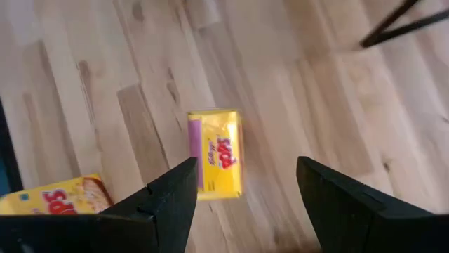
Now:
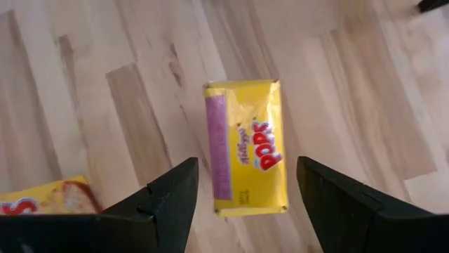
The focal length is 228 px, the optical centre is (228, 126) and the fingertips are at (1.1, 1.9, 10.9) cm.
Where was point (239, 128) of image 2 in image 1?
[209, 141]
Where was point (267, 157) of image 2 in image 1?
[227, 160]
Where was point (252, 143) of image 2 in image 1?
[217, 151]
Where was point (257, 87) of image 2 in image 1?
[221, 114]
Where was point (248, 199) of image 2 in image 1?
[214, 188]
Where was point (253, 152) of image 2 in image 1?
[217, 157]
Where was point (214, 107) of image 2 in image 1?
[193, 127]
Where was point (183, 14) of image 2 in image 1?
[178, 45]
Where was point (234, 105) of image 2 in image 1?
[206, 126]
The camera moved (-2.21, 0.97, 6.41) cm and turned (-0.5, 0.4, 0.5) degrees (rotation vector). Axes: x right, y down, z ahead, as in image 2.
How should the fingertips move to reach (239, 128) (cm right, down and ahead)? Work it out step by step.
Match in image 1: (209, 141)
Lens distortion: small
Without the rotation = (209, 141) rotated by (0.5, -0.4, -0.5) degrees = (208, 139)
Parallax in x = 208 − 239 = -31 px
Pixels from centre = 208 − 228 = -20 px
Depth = (focal length × move right − pixels from centre × move ahead) / parallax = (228 × (-2.21) − (-20) × 6.41) / (-31) = (-503.88 − (-128.2)) / (-31) = -375.68 / (-31) = 12.1 cm
Right of the camera = (x − centre x) × depth / focal length = (239 − 228) × 12.1 / 228 = 0.6 cm
Down from the camera = (y − centre y) × depth / focal length = (128 − 126) × 12.1 / 228 = 0.1 cm
Offset = (right, down, depth) − fingertips = (0.6, 0.1, 12.1) − (1.1, 1.9, 10.9) = (-0.5, -1.8, 1.2) cm
If I closed now, would that point be between the fingertips? no
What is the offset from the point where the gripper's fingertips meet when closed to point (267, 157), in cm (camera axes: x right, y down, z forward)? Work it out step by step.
Match in image 1: (227, 160)
Lens distortion: small
Without the rotation = (227, 160) rotated by (0.5, -0.4, -0.5) degrees = (226, 158)
Parallax in x = 226 − 267 = -41 px
Pixels from centre = 226 − 228 = -2 px
Depth = (focal length × move right − pixels from centre × move ahead) / parallax = (228 × (-2.21) − (-2) × 6.41) / (-41) = (-503.88 − (-12.82)) / (-41) = -491.06 / (-41) = 12.0 cm
Right of the camera = (x − centre x) × depth / focal length = (267 − 228) × 12.0 / 228 = 2.1 cm
Down from the camera = (y − centre y) × depth / focal length = (157 − 126) × 12.0 / 228 = 1.6 cm
Offset = (right, down, depth) − fingertips = (2.1, 1.6, 12.0) − (1.1, 1.9, 10.9) = (1.0, -0.3, 1.1) cm
If I closed now, would that point be between the fingertips? maybe
